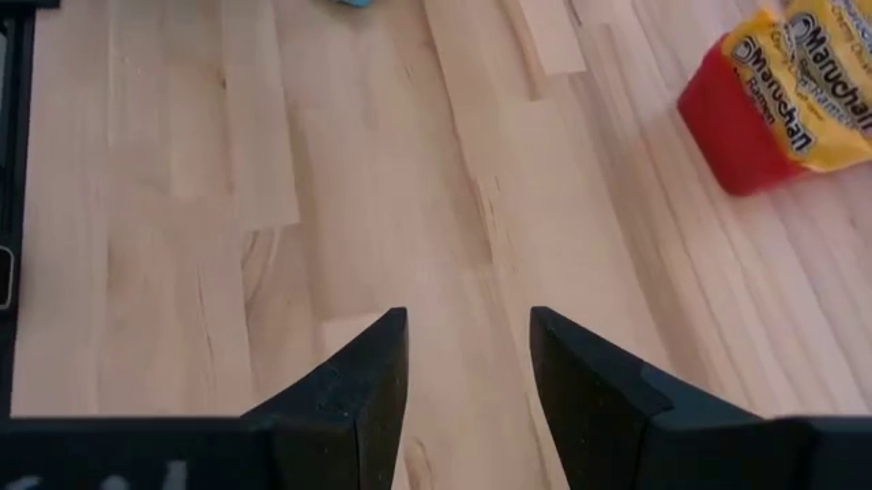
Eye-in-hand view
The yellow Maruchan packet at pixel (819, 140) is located 0.325 metres from the end effector's fingertips.
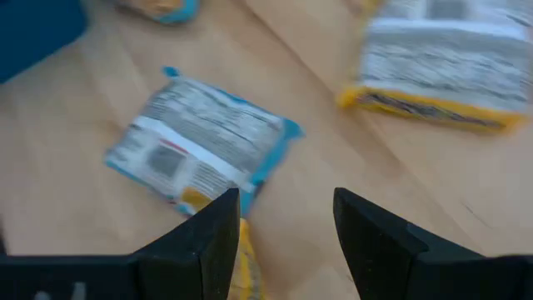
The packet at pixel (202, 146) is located 0.123 metres from the end effector's fingertips.
